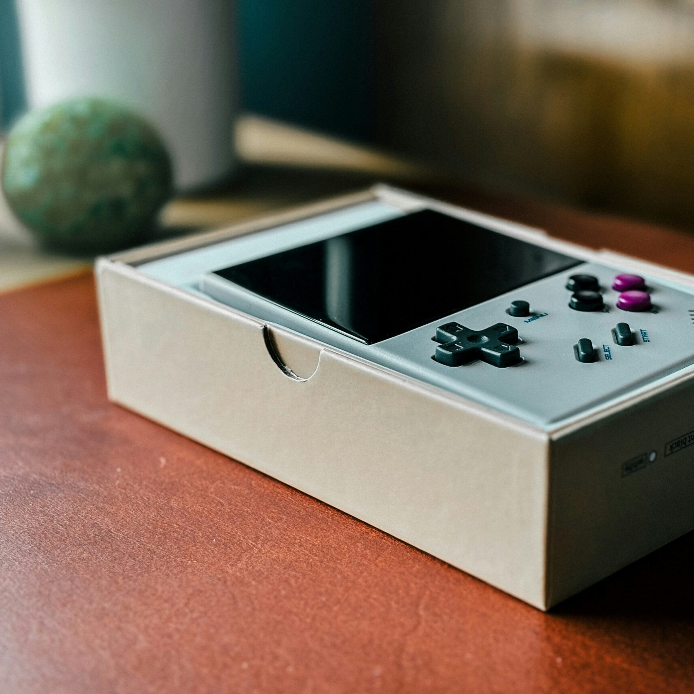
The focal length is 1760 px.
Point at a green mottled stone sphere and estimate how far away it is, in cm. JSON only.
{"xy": [86, 175], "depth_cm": 59.5}
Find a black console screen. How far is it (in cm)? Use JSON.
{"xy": [397, 275], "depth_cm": 44.8}
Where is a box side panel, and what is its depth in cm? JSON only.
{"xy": [334, 430], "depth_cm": 40.5}
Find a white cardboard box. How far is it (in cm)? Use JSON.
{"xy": [447, 435], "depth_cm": 37.9}
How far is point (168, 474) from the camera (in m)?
0.436
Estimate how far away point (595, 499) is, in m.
0.375
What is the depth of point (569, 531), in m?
0.373
